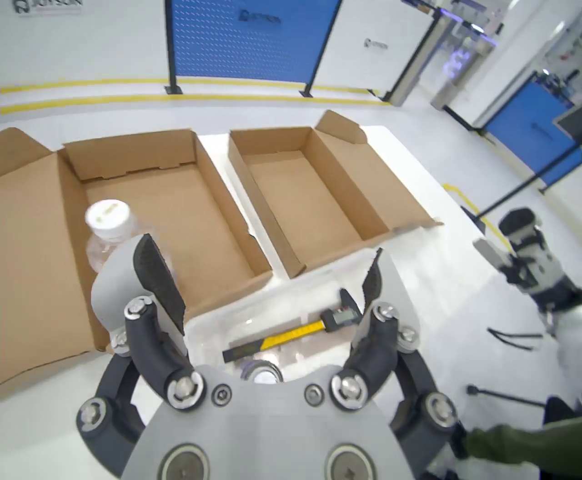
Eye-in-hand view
Compared with the surface at 93,244, the surface at 72,94 is farther from the lens by 4.4ft.
Between the surface at 429,228 and the surface at 164,70, the one more in the foreground is the surface at 429,228.
Between the surface at 113,59 and the surface at 300,7, the one that lies farther from the camera is the surface at 300,7.
A string stretched from the surface at 164,70 to the surface at 93,244 would measure 7.4ft.
Measured from the camera, the surface at 278,250 is 1.3ft away.
The Euclidean distance from the surface at 278,250 to the surface at 300,7 measures 8.2ft.
